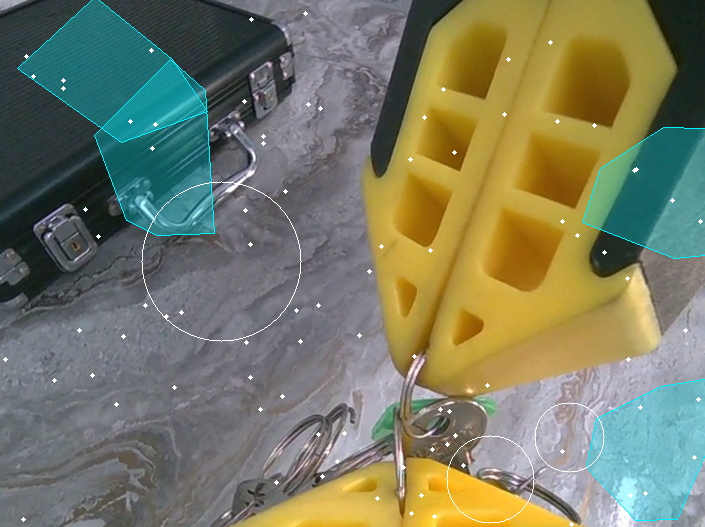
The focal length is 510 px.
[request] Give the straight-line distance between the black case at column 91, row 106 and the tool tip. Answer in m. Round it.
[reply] 0.36 meters
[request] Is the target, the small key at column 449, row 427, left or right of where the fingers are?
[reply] Right
